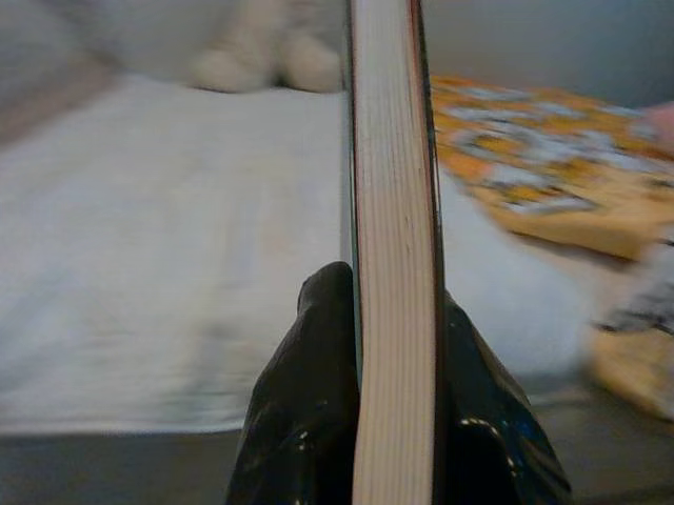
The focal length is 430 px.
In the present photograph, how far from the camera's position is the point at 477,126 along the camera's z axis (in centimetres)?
100.1

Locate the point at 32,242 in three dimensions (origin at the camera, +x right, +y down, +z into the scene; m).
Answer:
(-0.347, -0.018, 0.476)

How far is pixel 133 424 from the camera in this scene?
34.7 cm

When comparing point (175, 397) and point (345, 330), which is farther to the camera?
point (175, 397)

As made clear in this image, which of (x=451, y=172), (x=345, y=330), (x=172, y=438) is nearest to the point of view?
(x=345, y=330)

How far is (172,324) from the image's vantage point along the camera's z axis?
404 millimetres

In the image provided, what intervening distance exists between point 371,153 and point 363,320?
25 millimetres

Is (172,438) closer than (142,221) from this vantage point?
Yes

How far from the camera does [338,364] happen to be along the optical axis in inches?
2.47

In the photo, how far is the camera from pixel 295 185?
0.668 meters

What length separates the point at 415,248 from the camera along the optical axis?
0.062m

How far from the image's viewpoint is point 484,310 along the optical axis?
18.02 inches

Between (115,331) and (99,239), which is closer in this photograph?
(115,331)

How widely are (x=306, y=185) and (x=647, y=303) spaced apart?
1.522 ft

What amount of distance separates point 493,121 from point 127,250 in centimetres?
90.4

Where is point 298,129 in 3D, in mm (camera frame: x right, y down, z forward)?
(-95, -275, 921)

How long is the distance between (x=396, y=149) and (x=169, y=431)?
13.99 inches

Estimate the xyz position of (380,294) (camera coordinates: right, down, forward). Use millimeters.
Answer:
(5, 5, 61)

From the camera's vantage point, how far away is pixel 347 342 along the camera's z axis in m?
0.066

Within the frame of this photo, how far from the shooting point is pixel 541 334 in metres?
0.454

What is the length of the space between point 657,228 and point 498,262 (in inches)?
6.92

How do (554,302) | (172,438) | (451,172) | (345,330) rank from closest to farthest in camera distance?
(345,330), (172,438), (554,302), (451,172)

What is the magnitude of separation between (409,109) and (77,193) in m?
0.653
